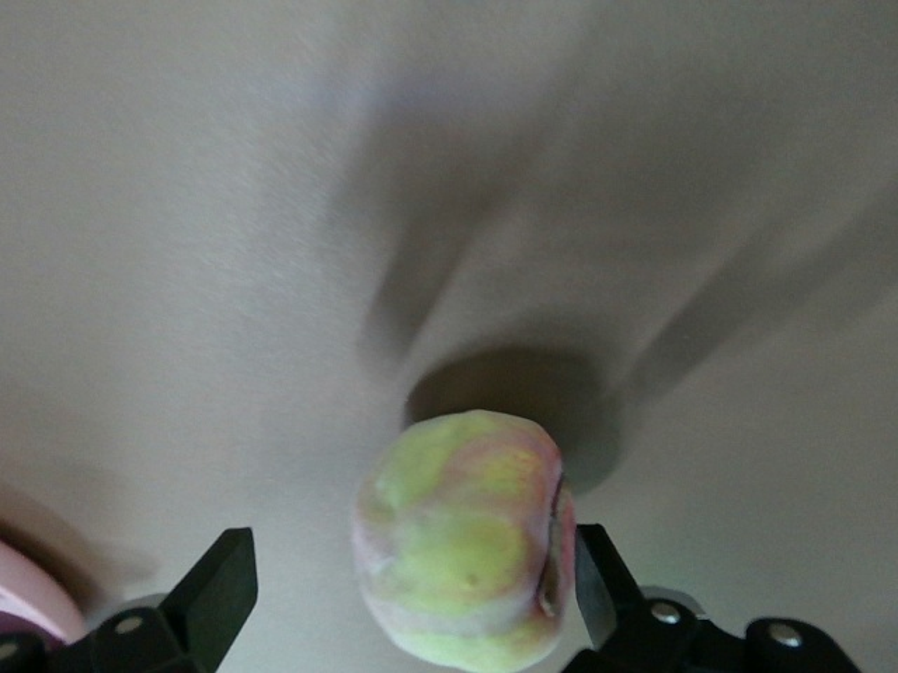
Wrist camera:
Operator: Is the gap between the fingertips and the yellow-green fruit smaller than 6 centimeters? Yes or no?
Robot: yes
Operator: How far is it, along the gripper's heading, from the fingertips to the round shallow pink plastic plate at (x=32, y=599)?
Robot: approximately 8.1 centimeters
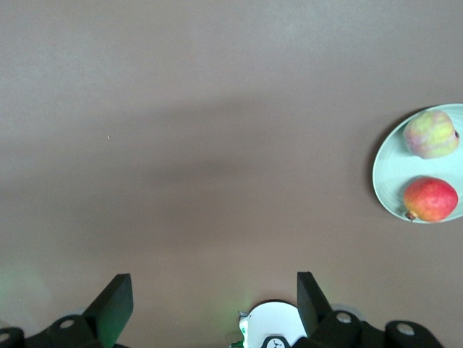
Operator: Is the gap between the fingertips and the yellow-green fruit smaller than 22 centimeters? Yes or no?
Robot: no
